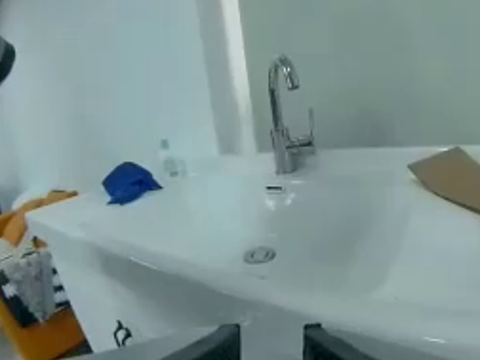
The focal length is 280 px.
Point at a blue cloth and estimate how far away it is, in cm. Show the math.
Position in the image: (126, 183)
Endpoints: (108, 192), (149, 171)
Span in pixels = √((149 - 108)² + (192 - 171)²) = 46 px
True span ≈ 12.5 cm
Depth = focal length · true span / span in pixels = 280 · 12.5 / 46 = 76.1 cm
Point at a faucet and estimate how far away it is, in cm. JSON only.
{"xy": [288, 145], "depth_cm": 65.7}
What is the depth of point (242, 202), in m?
0.620
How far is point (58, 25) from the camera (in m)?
1.309
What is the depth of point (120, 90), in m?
1.079
